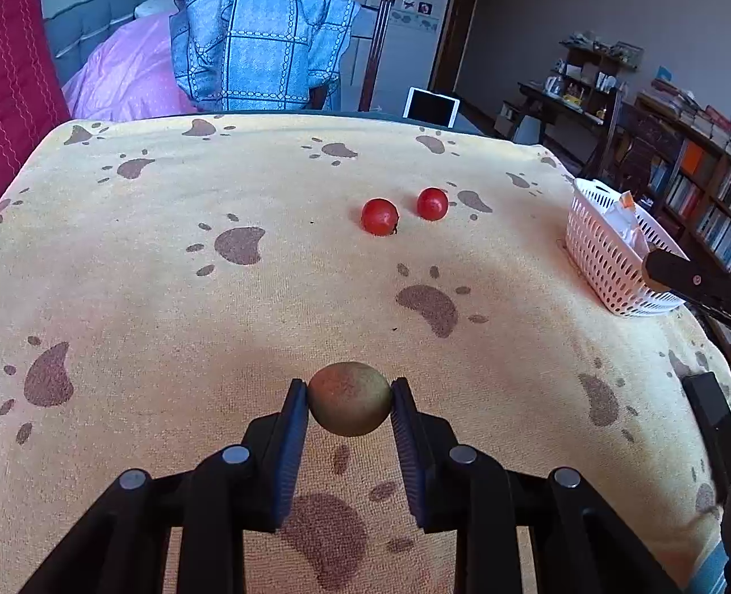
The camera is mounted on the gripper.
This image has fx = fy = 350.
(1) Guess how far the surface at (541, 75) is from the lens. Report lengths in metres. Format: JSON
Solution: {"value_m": 2.706}
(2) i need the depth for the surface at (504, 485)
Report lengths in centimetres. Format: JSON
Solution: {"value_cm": 6.7}
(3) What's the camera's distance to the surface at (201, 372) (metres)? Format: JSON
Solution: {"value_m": 0.166}
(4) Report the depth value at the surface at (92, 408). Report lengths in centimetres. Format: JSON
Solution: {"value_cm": 13.1}
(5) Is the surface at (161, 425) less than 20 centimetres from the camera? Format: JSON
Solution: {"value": true}
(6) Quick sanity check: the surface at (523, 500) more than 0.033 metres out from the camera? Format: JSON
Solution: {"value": true}
